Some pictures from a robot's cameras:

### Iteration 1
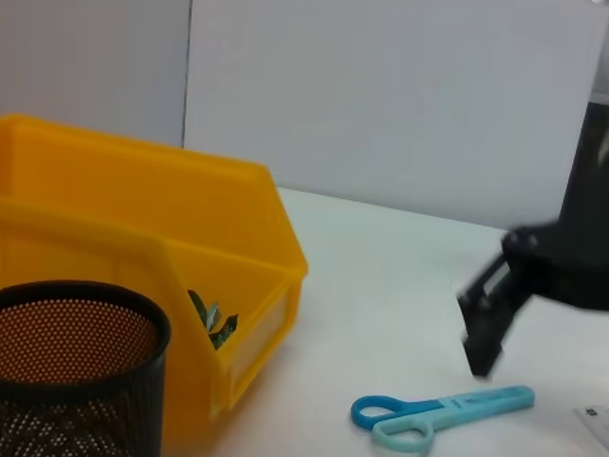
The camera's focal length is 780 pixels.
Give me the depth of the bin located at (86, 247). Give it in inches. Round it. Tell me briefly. 14in from the camera.
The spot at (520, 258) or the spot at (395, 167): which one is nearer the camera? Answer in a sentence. The spot at (520, 258) sits closer.
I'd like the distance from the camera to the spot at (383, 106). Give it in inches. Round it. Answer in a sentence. It's 31in away.

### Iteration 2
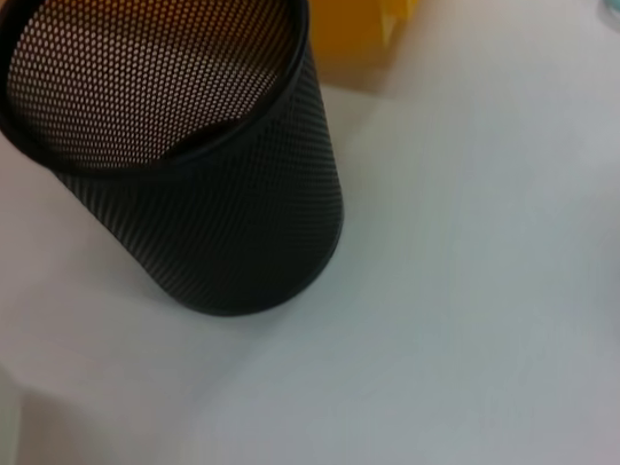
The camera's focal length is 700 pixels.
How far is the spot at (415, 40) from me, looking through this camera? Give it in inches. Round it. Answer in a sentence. The depth is 11in.
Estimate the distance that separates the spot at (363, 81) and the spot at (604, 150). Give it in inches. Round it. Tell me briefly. Roughly 4in.
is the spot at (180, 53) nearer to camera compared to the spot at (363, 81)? yes

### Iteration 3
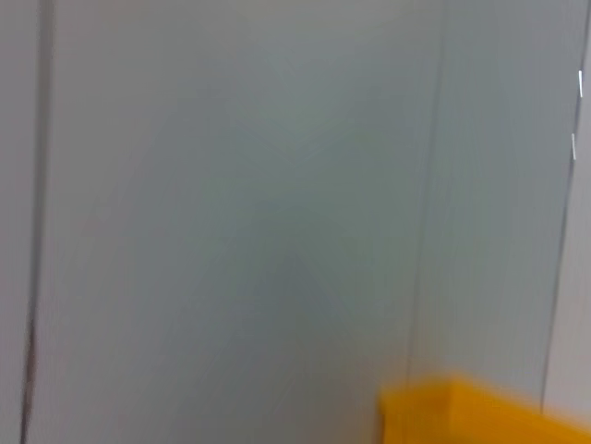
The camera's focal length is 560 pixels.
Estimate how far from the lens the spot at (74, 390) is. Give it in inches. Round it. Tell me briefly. 14in from the camera.
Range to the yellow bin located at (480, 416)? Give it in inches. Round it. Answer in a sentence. I'd say 25in.
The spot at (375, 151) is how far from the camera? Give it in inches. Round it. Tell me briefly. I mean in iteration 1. Maybe 31in.

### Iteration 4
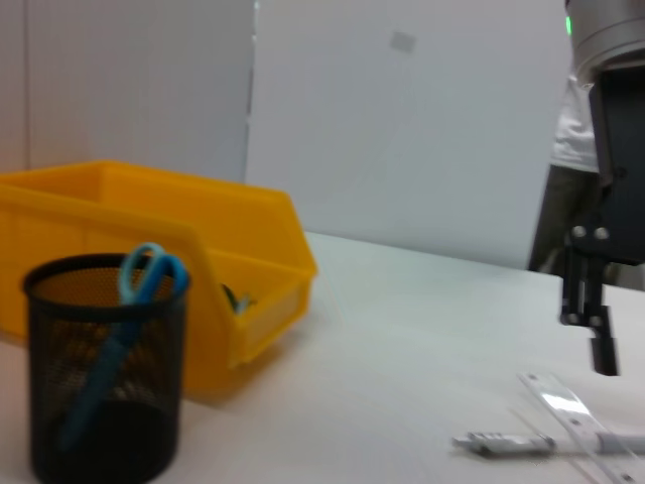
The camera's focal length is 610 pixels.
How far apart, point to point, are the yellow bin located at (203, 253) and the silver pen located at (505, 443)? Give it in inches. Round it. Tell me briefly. About 9in, straight-line.

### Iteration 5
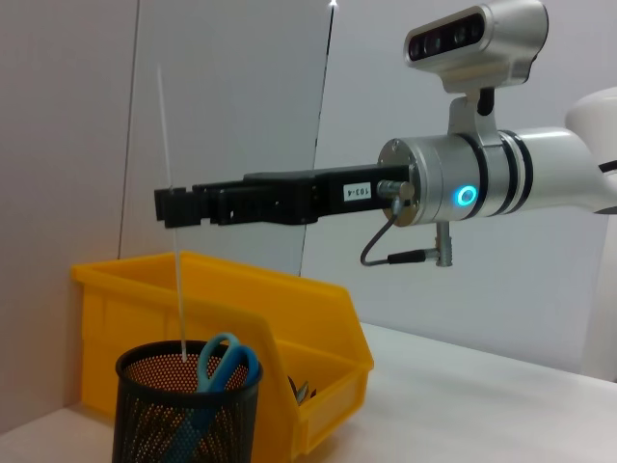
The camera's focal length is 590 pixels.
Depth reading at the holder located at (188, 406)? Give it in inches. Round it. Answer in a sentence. The camera is 12in from the holder located at (188, 406).
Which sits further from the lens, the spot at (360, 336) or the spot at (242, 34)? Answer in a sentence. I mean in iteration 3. The spot at (360, 336) is further.
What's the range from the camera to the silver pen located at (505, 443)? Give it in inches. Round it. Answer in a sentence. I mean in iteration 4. The depth is 15in.
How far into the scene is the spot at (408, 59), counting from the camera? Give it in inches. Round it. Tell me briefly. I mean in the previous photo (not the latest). Roughly 30in.
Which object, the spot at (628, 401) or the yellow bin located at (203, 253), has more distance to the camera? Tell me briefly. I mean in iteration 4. Looks like the spot at (628, 401).
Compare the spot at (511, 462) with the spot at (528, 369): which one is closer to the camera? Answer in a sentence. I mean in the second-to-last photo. The spot at (511, 462) sits closer.
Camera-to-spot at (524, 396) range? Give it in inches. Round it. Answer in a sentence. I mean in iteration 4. The depth is 18in.
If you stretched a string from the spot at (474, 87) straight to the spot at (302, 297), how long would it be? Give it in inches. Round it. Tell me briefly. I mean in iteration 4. Roughly 16in in a straight line.
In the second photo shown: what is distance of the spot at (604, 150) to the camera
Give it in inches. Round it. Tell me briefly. Somewhere near 10in.
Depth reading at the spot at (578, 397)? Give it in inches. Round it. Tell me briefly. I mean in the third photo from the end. Estimated at 34in.
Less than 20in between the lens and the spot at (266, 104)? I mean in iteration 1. no
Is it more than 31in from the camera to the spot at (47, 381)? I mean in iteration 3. no
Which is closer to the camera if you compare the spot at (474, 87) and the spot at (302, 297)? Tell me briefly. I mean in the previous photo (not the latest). The spot at (302, 297).
